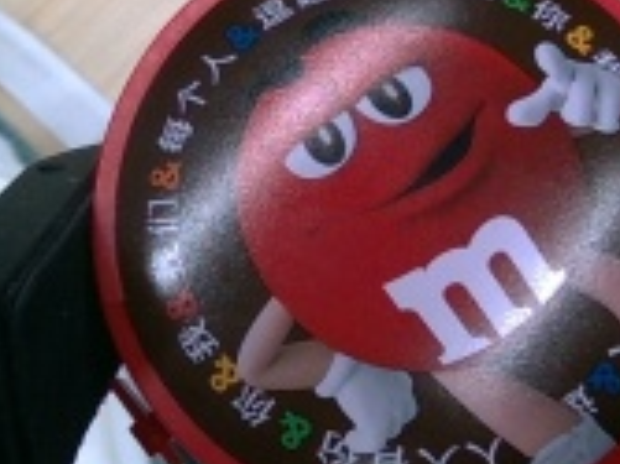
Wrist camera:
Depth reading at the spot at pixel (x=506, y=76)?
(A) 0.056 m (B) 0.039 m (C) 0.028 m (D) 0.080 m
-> (D) 0.080 m
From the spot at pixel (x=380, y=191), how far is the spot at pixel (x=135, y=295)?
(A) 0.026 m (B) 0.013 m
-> (A) 0.026 m
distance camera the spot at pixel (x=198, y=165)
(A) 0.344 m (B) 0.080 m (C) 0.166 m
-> (B) 0.080 m
